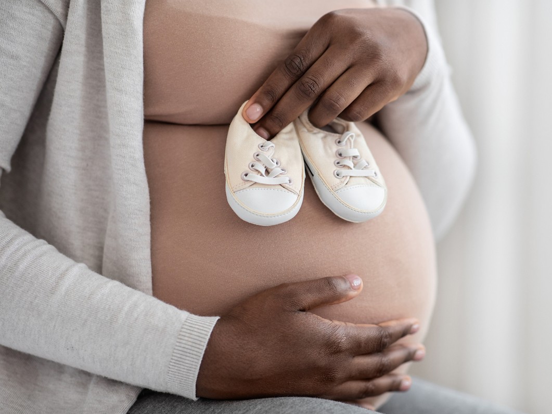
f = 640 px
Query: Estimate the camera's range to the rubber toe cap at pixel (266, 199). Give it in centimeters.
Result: That's 51.6 cm.
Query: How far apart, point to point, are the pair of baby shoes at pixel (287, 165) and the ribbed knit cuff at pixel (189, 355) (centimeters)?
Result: About 17.5 cm.
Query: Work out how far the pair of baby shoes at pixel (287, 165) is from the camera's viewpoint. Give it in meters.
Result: The camera is 0.548 m from the pair of baby shoes at pixel (287, 165).
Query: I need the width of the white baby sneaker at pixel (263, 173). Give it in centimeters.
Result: My estimate is 6.5 cm.
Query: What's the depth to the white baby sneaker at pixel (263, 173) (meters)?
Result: I'd estimate 0.528 m.
